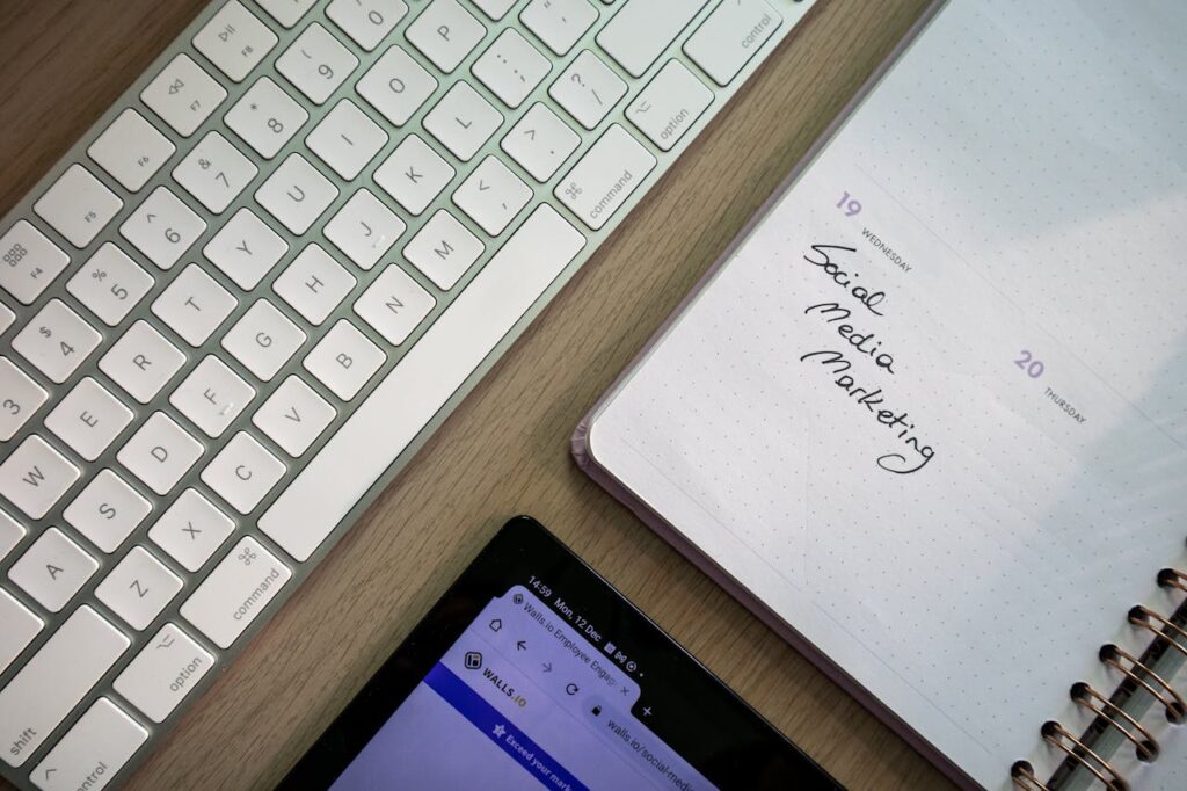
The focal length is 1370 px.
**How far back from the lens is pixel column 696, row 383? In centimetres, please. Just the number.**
35.2

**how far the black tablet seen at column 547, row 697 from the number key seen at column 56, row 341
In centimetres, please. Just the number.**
14.9

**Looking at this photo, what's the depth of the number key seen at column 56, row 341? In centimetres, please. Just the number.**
33.3

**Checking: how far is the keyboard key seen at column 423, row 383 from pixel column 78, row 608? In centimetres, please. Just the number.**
9.9

